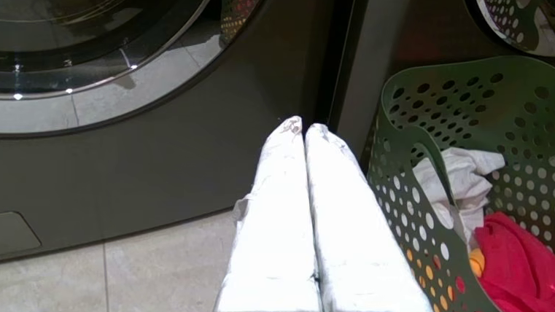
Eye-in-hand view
<question>At what distance from the camera does the basket at (522, 115) appear? Report lengths in cm. A rough figure will do. Say it as you would aloud.</question>
<answer>seventy-two centimetres</answer>
<question>I need the actual distance from the basket at (522, 115) to the surface at (102, 119), not the on-screen one. Report lengths in cm. A rough figure will do. Say it as you would aloud.</question>
<answer>fifty-nine centimetres</answer>
<question>The surface at (60, 253) — depth? Report lengths in cm. A rough figure will do. Say it as you would aloud.</question>
<answer>seventy-seven centimetres</answer>
